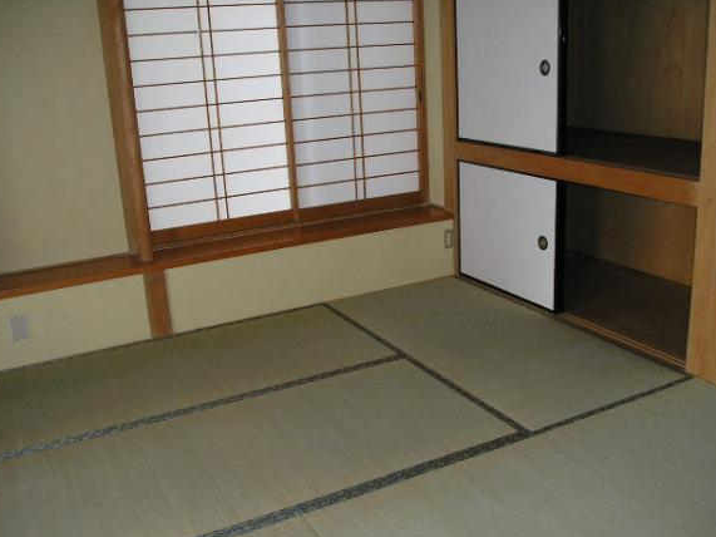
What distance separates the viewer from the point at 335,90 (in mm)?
4826

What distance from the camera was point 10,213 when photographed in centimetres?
415

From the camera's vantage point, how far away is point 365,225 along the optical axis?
190 inches

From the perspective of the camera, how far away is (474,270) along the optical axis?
5003 millimetres

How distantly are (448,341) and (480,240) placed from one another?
1.05m

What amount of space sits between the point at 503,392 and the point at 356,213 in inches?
76.6

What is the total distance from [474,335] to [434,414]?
0.92m

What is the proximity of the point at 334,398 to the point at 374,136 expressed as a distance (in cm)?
212

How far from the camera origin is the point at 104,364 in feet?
13.2

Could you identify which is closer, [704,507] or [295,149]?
[704,507]

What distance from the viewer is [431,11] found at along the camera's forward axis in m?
4.88

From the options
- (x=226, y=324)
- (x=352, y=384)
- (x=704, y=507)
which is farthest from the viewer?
(x=226, y=324)

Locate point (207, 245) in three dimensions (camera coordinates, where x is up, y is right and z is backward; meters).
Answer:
(0.13, -0.87, -4.52)

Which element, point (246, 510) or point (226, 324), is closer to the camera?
point (246, 510)

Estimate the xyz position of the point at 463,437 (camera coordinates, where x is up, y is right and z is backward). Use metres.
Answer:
(-0.67, 0.42, -3.09)

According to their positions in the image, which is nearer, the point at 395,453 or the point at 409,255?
the point at 395,453

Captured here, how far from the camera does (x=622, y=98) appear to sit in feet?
16.3

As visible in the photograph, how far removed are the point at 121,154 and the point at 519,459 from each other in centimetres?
270

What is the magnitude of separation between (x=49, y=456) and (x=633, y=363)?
2629mm

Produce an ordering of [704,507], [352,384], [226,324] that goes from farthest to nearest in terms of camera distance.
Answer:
[226,324] → [352,384] → [704,507]

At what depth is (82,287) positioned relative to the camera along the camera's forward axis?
4.07 metres

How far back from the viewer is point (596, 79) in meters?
5.16

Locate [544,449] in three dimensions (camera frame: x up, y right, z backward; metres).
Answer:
(-0.69, 0.71, -2.96)
